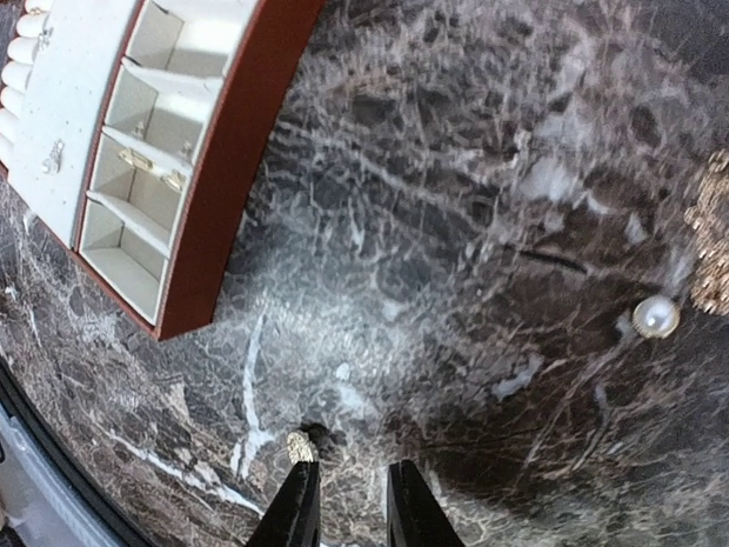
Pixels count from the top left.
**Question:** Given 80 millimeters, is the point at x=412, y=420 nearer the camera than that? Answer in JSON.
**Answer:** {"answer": false}

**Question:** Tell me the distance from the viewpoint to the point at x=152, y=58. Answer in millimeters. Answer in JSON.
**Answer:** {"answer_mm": 114}

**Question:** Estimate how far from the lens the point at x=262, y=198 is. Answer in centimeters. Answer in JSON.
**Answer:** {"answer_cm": 11.7}

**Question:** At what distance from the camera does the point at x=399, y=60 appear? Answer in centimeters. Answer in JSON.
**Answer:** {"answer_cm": 9.5}

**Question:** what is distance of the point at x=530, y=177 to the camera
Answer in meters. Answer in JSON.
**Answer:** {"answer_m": 0.088}

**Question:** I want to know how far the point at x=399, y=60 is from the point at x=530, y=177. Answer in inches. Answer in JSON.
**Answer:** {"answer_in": 1.8}

